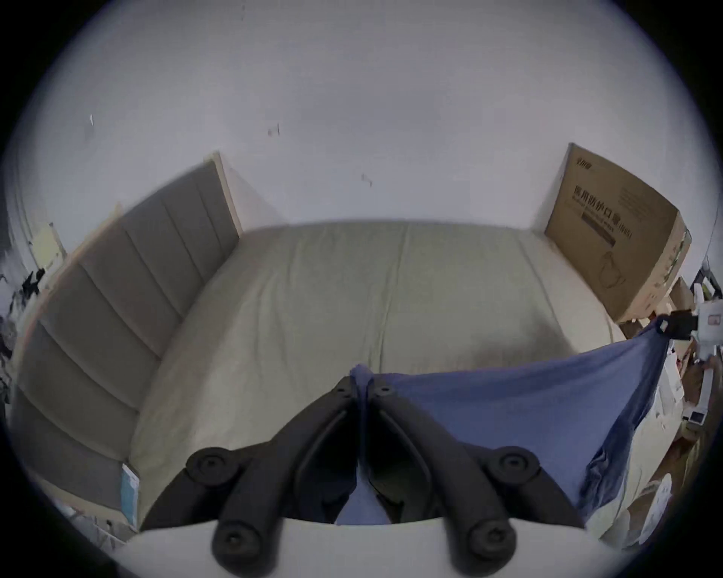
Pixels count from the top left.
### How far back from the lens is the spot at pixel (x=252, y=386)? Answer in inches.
Approx. 14.4in.

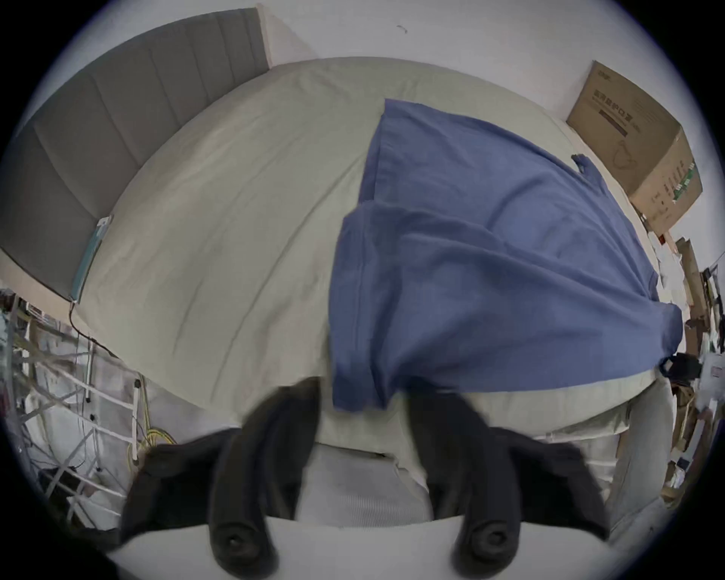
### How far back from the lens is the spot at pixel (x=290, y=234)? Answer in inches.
Approx. 6.3in.

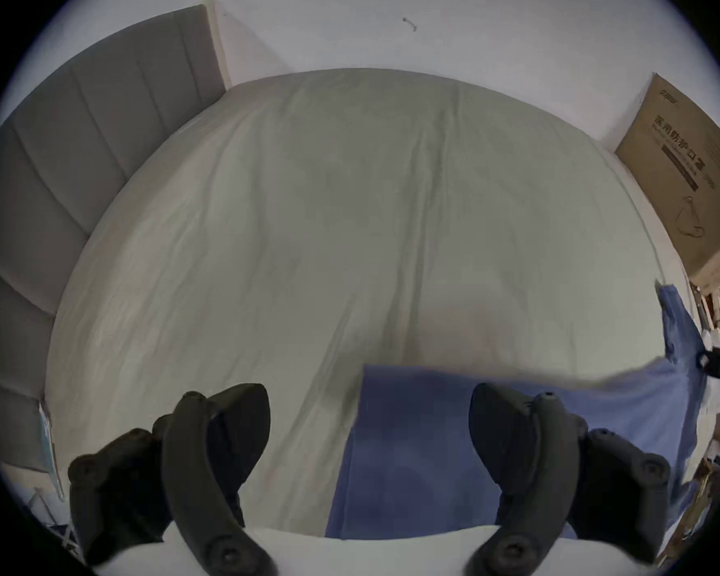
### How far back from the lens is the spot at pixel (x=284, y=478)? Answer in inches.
Approx. 4.2in.

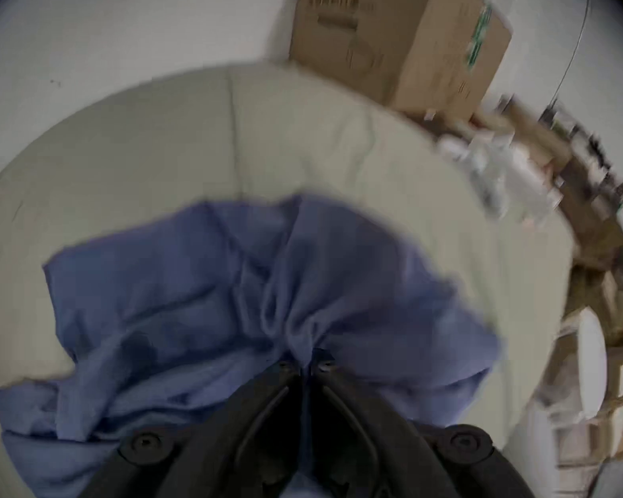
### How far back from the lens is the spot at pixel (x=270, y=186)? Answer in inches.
Approx. 9.9in.

